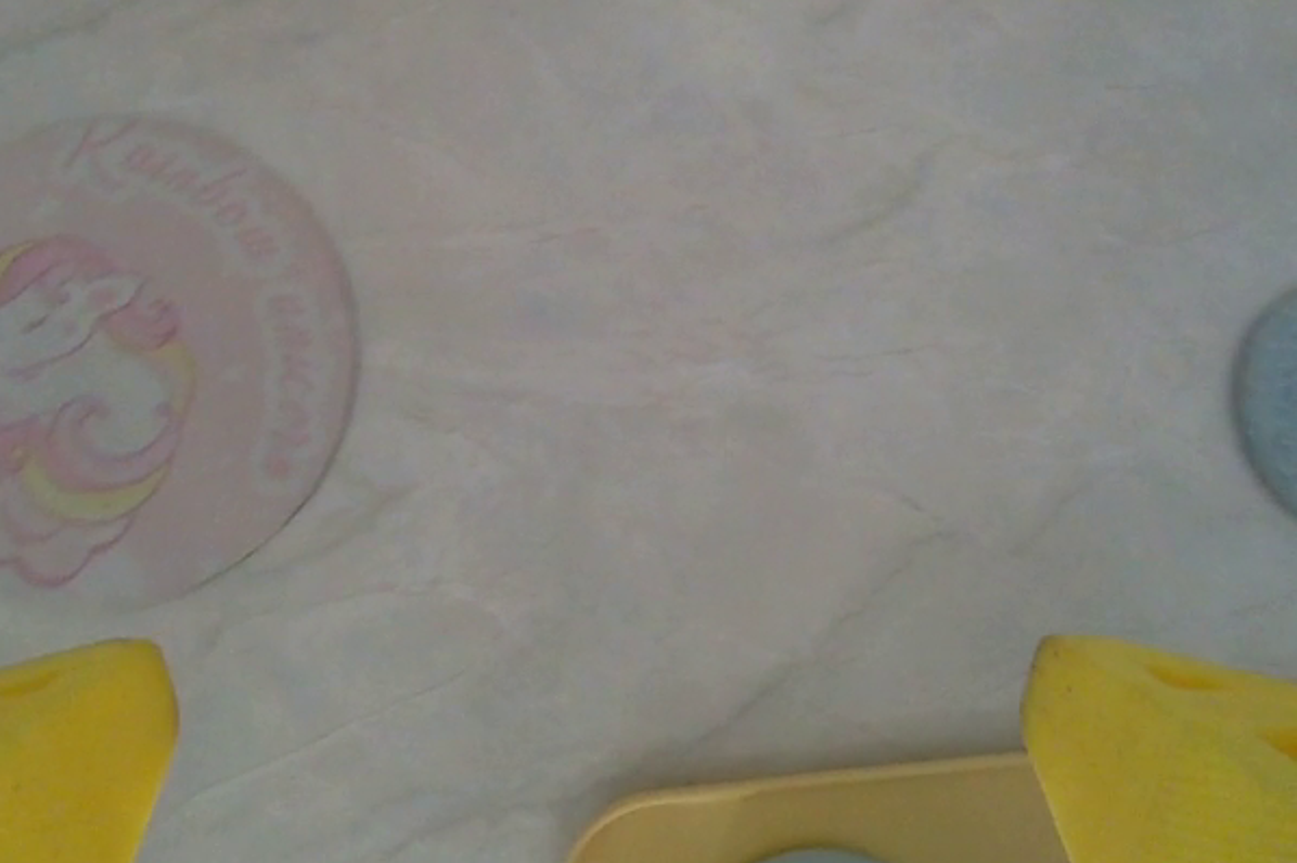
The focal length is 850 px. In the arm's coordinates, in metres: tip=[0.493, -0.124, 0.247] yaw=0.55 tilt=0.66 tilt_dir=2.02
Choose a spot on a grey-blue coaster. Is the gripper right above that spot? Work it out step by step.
Grey-blue coaster: pixel (1265, 369)
Going straight down, the gripper lands at: (545, 579)
Gap right in the image ≈ 0.282 m
Gap up in the image ≈ 0.077 m
Image right, in the arm's axes = (cos(yaw), sin(yaw)) = (cos(0.55), sin(0.55)) = (0.853, 0.523)
Image up, in the arm's axes = (-sin(yaw), cos(yaw)) = (-0.523, 0.853)
Move = gap right · image right + gap up · image up = 0.282 · (0.853, 0.523) + 0.077 · (-0.523, 0.853) = (0.200, 0.213) m
New position = tip + move = (0.493, -0.124) + (0.200, 0.213) = (0.693, 0.089) m
Length of the move = √(0.200² + 0.213²) = 0.292 m
Lined up (within 0.02 m)? 0.292 ≥ 0.02, so no
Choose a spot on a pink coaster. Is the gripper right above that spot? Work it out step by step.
Pink coaster: pixel (133, 302)
Going straight down, the gripper lands at: (545, 579)
Gap right in the image ≈ -0.154 m
Gap up in the image ≈ 0.101 m
Image right, in the arm's axes = (cos(yaw), sin(yaw)) = (cos(0.55), sin(0.55)) = (0.853, 0.523)
Image up, in the arm's axes = (-sin(yaw), cos(yaw)) = (-0.523, 0.853)
Move = gap right · image right + gap up · image up = -0.154 · (0.853, 0.523) + 0.101 · (-0.523, 0.853) = (-0.184, 0.006) m
New position = tip + move = (0.493, -0.124) + (-0.184, 0.006) = (0.309, -0.118) m
Length of the move = √((-0.184)² + 0.006²) = 0.184 m
Lined up (within 0.02 m)? 0.184 ≥ 0.02, so no
